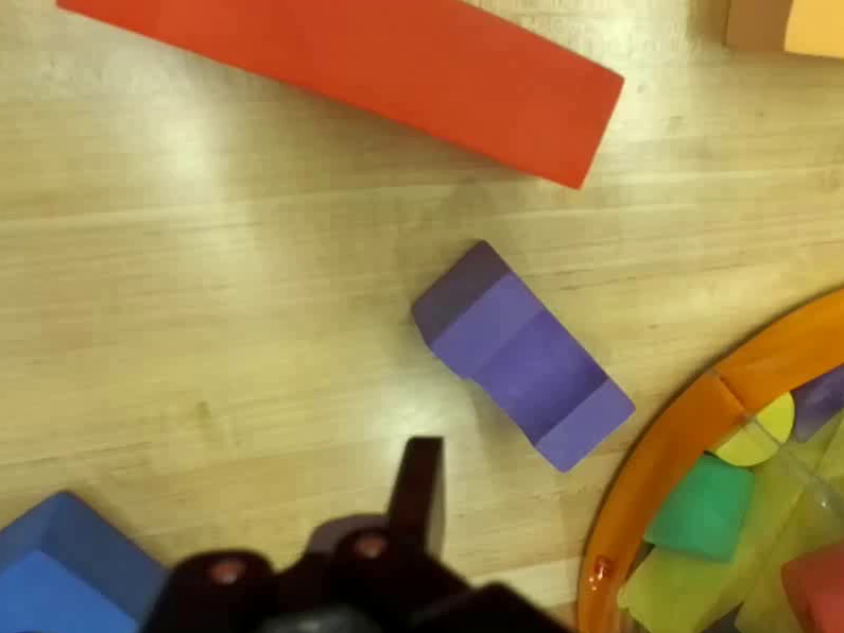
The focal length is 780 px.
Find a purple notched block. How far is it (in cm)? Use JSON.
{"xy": [529, 361], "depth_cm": 27.6}
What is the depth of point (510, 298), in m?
0.255
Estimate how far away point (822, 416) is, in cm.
31.0
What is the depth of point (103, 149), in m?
0.239
